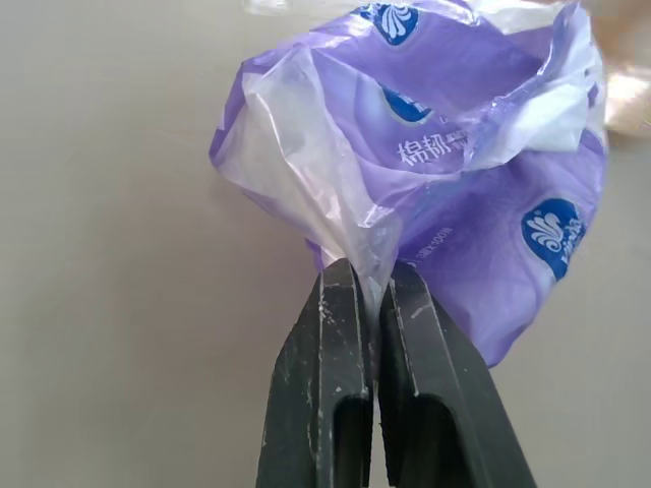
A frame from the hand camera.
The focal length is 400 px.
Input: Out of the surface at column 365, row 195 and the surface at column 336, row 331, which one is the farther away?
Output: the surface at column 365, row 195
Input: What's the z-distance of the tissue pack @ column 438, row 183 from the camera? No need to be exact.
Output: 98 mm
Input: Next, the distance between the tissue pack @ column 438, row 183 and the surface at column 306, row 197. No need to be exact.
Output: 32 mm
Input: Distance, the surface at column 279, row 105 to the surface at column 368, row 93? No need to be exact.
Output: 25 mm
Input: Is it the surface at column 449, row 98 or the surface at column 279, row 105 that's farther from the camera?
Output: the surface at column 449, row 98
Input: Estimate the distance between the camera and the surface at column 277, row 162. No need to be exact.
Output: 105 mm
